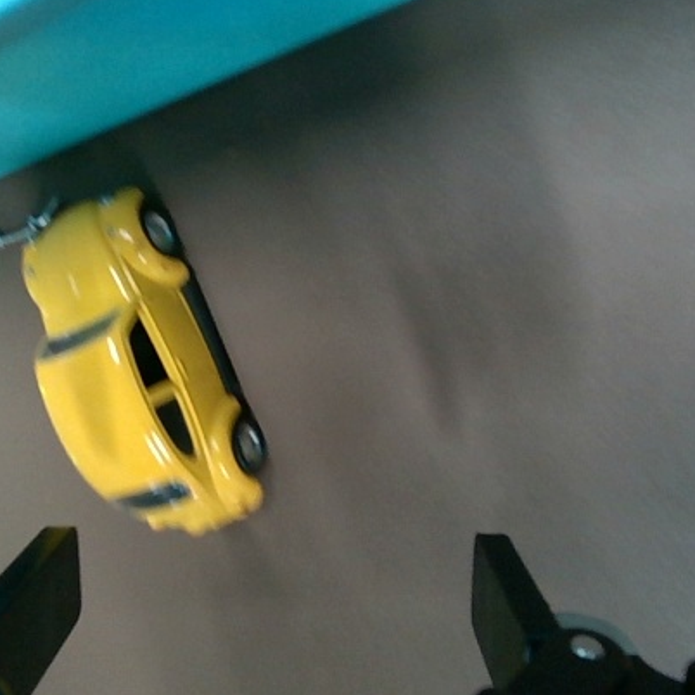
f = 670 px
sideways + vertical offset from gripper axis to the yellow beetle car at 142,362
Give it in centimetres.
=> 4 cm left and 5 cm up
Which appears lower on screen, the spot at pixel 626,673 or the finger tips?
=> the spot at pixel 626,673
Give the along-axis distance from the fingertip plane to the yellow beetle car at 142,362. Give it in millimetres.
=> 27 mm
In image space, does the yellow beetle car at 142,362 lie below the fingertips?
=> no
